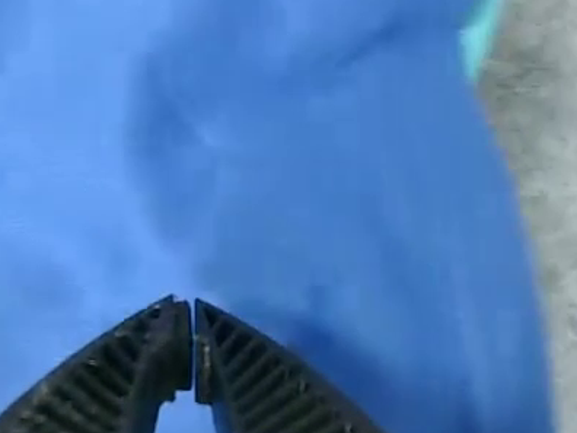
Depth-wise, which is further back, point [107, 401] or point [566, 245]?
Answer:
point [566, 245]
